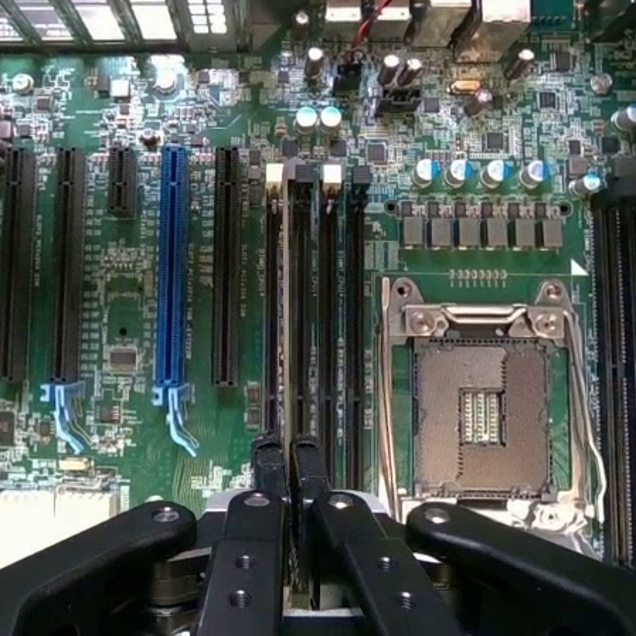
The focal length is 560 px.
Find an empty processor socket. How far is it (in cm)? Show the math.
Location: (485, 410)
Edges: (483, 340), (483, 495)
Apparent size = 495 - 340 = 155 px
Actual size ~ 5.6 cm
Depth = focal length * actual size / apparent size = 560 * 5.6 / 155 = 20.2 cm
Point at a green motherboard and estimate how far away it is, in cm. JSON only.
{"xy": [115, 339], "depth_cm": 21.4}
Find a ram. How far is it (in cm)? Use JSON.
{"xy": [288, 310], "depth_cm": 20.7}
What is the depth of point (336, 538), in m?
0.095
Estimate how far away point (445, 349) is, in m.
0.206
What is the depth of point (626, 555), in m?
0.196
